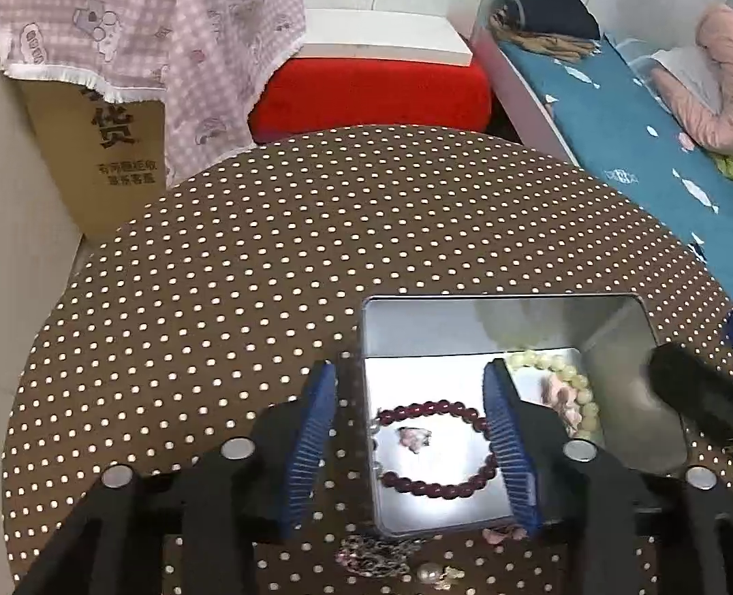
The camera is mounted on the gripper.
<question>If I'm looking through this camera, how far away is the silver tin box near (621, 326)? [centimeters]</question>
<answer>20.0 cm</answer>
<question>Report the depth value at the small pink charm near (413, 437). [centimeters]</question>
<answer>20.8 cm</answer>
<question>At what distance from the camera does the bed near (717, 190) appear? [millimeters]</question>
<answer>884 mm</answer>
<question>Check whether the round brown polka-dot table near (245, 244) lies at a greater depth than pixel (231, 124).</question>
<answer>no</answer>
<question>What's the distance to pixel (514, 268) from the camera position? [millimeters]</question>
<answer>277 mm</answer>
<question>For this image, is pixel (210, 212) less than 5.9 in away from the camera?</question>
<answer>no</answer>
